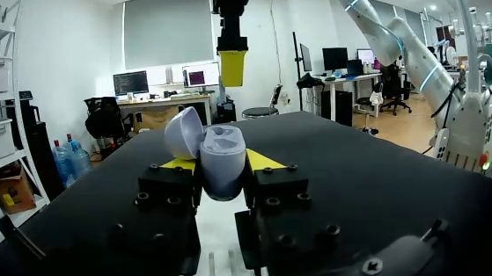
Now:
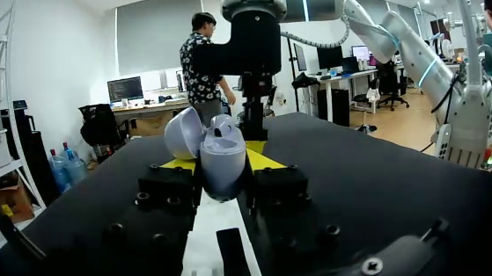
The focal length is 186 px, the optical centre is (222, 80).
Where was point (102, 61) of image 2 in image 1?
[109, 55]
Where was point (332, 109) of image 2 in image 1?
[335, 110]
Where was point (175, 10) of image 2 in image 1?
[183, 8]
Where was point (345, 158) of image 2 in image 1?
[346, 155]
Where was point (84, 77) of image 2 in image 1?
[91, 70]
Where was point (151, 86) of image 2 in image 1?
[157, 81]
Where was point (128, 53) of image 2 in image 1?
[134, 47]
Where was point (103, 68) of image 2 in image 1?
[109, 61]
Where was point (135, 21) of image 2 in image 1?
[143, 16]
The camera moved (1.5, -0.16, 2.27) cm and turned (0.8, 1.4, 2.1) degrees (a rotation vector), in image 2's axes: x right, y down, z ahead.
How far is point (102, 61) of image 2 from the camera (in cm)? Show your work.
In image 1: (109, 55)
Lens distortion: too large to triangulate
Estimated depth: about 266.7 cm
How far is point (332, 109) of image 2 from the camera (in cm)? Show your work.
In image 1: (335, 110)
Lens distortion: too large to triangulate
Estimated depth: about 216.7 cm
